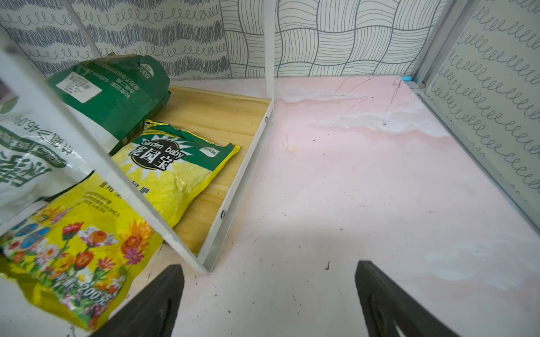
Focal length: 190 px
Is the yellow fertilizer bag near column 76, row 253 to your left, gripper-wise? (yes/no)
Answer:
Yes
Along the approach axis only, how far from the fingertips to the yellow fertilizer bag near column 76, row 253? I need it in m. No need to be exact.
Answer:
0.01
